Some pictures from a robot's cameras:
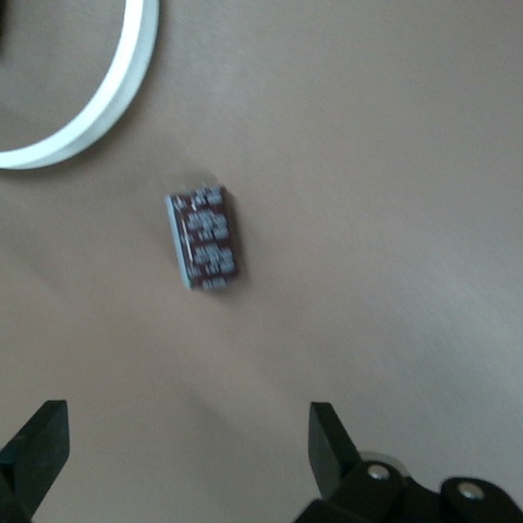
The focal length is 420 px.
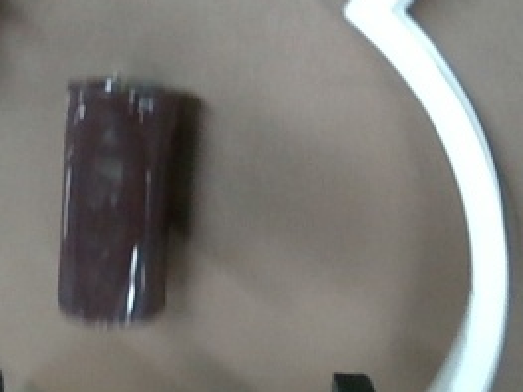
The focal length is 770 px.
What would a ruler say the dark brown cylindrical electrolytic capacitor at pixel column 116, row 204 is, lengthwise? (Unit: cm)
6.3 centimeters

